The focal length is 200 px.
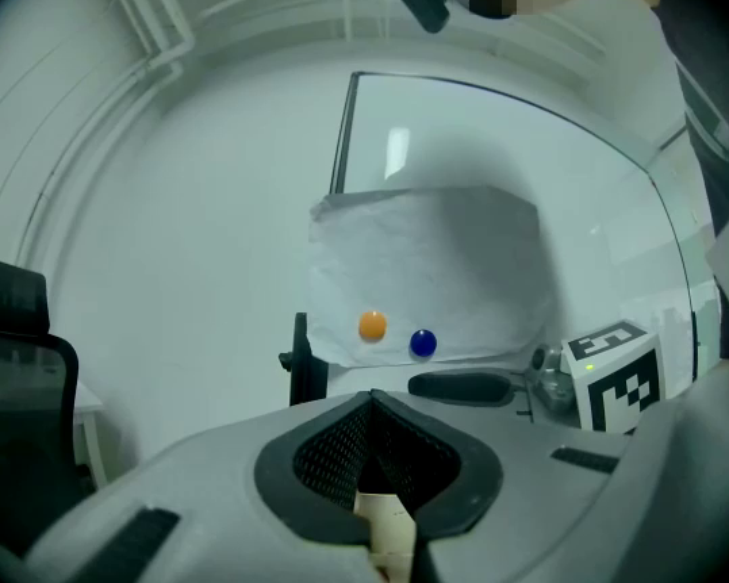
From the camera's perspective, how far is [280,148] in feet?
1.08

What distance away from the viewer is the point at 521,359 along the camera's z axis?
0.673 ft

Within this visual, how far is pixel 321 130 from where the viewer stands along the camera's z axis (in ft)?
1.04

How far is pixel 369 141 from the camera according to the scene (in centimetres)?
28.7

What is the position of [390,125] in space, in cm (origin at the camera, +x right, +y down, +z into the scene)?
(4.5, -29.0, 29.7)

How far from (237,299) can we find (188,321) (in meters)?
0.17

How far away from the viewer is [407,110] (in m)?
0.31

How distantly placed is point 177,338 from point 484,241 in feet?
1.85

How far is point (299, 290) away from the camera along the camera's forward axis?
26.8cm

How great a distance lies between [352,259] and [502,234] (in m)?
0.19

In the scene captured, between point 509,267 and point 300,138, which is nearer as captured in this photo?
point 509,267

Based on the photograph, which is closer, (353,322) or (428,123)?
(353,322)

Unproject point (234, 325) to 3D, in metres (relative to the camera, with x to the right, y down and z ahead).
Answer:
(-0.205, 0.054, 0.290)

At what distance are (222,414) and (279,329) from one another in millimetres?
216

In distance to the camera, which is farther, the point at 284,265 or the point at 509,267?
the point at 284,265

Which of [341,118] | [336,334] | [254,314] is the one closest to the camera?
[336,334]

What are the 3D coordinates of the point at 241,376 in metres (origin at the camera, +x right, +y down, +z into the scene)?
(-0.190, 0.132, 0.275)

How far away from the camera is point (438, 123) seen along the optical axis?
0.979 ft

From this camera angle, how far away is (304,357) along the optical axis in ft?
0.69

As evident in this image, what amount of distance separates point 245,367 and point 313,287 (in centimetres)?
17.6

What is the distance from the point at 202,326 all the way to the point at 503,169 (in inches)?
23.36

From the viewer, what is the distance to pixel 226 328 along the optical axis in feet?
0.97

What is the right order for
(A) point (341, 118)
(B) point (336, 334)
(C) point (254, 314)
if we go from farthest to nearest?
(A) point (341, 118)
(C) point (254, 314)
(B) point (336, 334)
